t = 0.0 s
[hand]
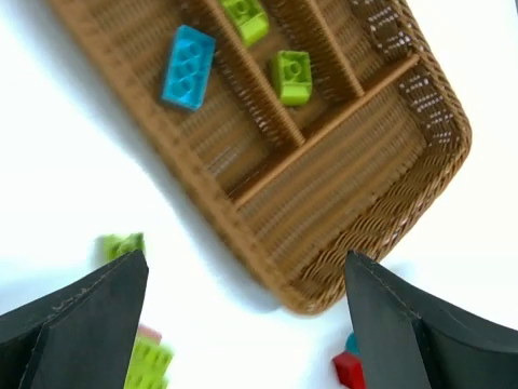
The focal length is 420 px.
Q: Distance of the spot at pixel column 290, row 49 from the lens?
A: Looks like 42.9 centimeters.
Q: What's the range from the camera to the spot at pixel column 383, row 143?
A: Roughly 47.6 centimeters from the viewpoint.
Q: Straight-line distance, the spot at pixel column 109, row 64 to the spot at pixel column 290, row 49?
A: I get 19.3 centimeters.
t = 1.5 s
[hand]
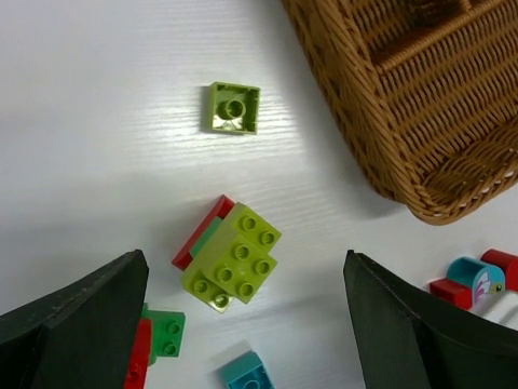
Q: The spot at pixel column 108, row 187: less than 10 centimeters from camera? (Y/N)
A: N
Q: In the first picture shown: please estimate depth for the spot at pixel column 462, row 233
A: Roughly 53.2 centimeters from the viewpoint.
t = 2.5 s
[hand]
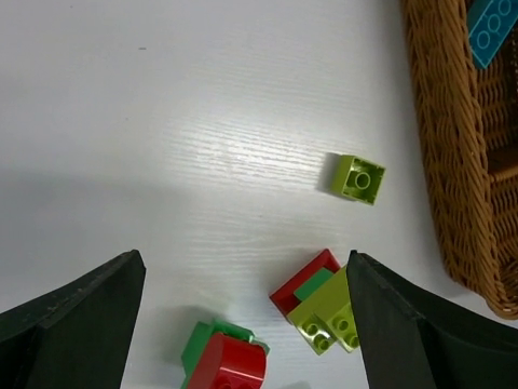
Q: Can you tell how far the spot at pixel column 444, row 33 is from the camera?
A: Estimated at 29.8 centimeters.
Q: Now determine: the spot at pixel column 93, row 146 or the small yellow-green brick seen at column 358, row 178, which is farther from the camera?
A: It's the small yellow-green brick seen at column 358, row 178.
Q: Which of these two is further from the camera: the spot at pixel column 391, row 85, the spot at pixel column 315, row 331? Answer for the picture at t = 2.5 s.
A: Farther: the spot at pixel column 391, row 85
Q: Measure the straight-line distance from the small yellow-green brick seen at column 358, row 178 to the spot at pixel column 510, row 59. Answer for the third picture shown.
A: About 17.9 centimeters apart.
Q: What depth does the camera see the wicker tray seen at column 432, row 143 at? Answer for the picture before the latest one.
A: I'd say 35.6 centimeters.
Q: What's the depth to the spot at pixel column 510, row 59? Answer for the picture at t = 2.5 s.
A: 36.7 centimeters, roughly.
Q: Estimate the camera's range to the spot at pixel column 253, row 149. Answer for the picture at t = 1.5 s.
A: Somewhere near 31.5 centimeters.
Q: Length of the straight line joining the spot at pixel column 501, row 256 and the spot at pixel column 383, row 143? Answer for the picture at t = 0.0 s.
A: That's roughly 24.7 centimeters.
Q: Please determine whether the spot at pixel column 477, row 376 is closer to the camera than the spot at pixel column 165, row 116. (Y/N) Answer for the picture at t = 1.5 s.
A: Y
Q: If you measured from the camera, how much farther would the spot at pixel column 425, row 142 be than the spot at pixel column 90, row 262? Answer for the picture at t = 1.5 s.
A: 6.6 centimeters more distance.
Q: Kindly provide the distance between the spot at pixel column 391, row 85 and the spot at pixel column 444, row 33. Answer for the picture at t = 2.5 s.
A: Approximately 6.0 centimeters.
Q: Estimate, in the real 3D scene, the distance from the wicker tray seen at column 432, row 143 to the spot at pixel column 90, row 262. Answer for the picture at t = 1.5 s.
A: I get 28.5 centimeters.
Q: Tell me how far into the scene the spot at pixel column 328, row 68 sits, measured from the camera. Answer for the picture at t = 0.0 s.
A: Around 41.5 centimeters.
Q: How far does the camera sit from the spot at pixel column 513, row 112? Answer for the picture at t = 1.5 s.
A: I'd say 38.2 centimeters.
